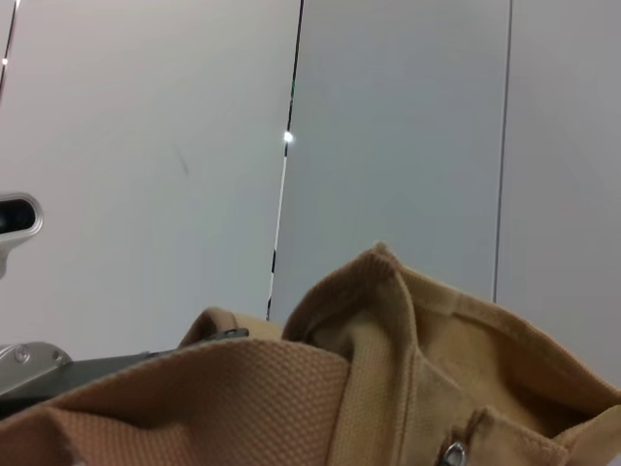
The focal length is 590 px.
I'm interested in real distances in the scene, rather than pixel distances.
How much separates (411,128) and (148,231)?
1.192ft

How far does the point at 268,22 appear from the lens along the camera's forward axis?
910 mm

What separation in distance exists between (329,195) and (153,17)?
0.34m

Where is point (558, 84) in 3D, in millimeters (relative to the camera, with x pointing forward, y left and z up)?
(572, -233, 144)

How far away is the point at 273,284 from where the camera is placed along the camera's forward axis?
881 millimetres

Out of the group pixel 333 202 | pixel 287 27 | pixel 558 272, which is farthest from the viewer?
pixel 287 27

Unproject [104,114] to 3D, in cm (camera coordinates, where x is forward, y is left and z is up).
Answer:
(74.7, 26.8, 15.2)

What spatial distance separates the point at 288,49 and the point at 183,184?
0.29 metres

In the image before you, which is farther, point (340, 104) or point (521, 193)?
point (340, 104)

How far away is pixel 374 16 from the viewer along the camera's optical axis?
0.80 meters

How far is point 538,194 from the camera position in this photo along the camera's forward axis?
566 mm

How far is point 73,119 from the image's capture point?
2.376ft

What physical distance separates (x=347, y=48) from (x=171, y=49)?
9.63 inches

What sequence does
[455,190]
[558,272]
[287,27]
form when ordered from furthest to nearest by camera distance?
[287,27] → [455,190] → [558,272]

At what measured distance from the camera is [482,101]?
0.64m

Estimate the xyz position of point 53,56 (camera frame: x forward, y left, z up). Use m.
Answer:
(0.716, 0.318, 0.214)

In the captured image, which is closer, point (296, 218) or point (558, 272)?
point (558, 272)

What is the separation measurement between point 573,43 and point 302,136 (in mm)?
420

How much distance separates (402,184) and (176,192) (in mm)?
308

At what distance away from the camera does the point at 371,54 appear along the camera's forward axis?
0.79 meters

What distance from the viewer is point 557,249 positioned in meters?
0.54

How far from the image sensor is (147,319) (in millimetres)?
771

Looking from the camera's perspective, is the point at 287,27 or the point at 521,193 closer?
the point at 521,193
